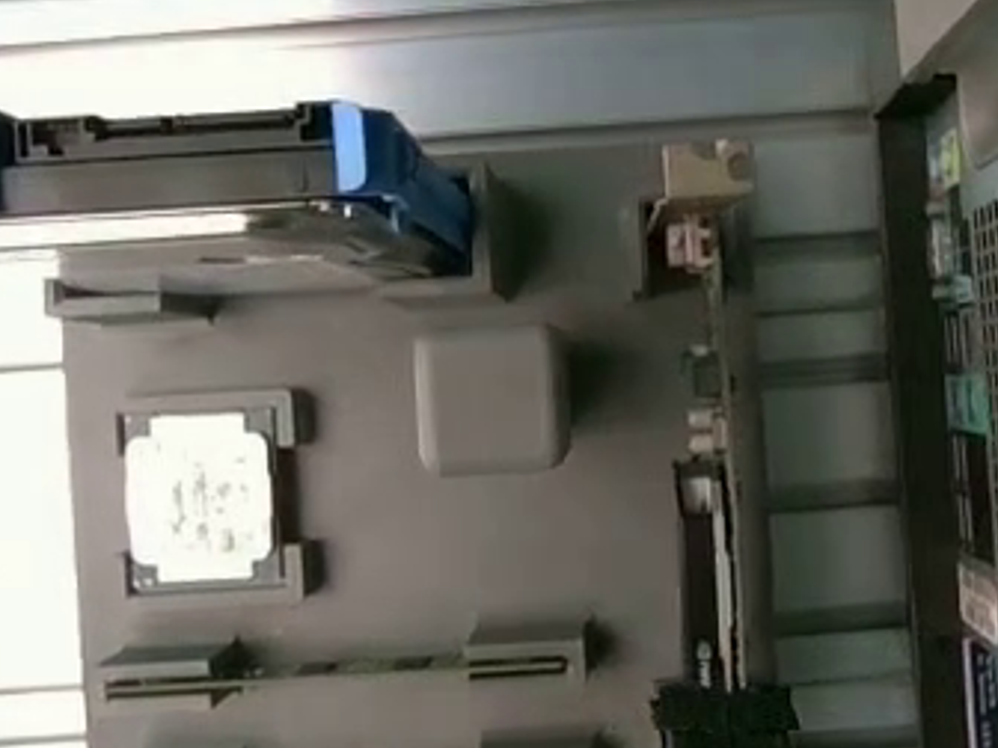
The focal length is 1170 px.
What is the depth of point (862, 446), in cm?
37.4
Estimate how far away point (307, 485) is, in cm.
36.2
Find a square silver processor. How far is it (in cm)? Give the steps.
Pixel: (206, 470)
Endpoints: (208, 395), (217, 591)
Size in the image = sqrt((217 - 208)^2 + (591 - 395)^2) = 196 px
Actual size: about 5.9 cm
Distance = focal length * actual size / size in the image = 1170 * 5.9 / 196 = 35.2 cm
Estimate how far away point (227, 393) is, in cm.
35.2
